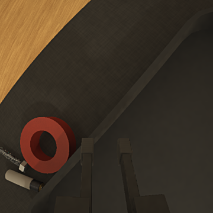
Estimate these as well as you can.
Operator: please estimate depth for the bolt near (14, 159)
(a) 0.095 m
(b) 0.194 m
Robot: b
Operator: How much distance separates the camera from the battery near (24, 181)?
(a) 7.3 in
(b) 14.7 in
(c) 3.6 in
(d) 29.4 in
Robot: a
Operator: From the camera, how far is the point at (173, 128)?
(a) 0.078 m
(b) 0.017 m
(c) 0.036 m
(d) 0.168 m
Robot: d
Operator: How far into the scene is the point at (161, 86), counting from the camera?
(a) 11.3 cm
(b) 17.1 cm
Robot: b
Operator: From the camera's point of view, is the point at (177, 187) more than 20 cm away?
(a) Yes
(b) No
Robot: b
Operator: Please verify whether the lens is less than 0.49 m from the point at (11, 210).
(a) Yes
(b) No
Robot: a
